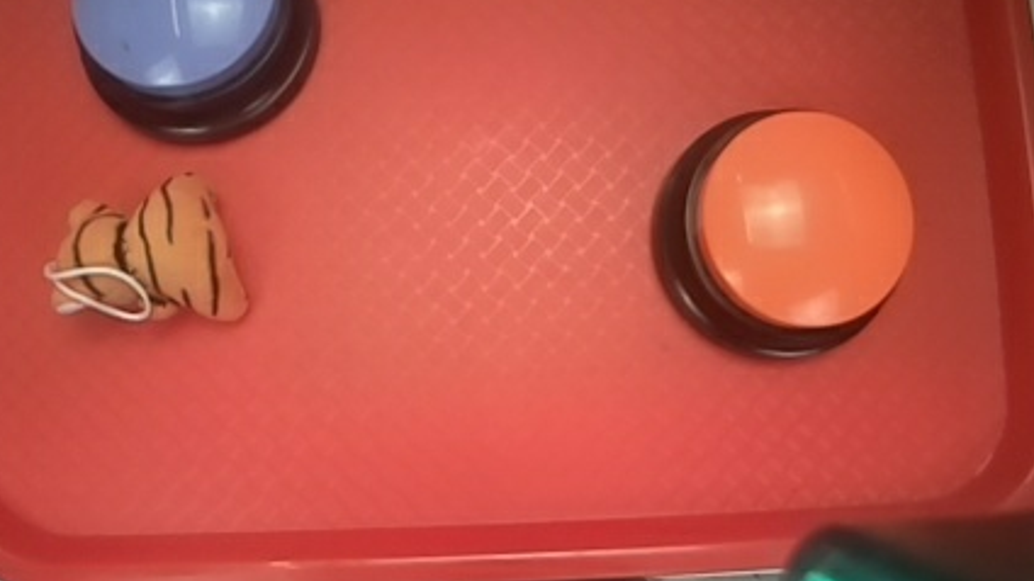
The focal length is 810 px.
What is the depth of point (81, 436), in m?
0.286
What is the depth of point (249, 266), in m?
0.290
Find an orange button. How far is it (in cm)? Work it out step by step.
Location: (806, 202)
Edges: (805, 113), (805, 326)
Span in the image = 326 - 113 = 213 px
Physical span ≈ 7.1 cm
Depth = focal length × physical span / span in the image = 810 × 7.1 / 213 = 27.0 cm
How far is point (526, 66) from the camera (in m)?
0.297
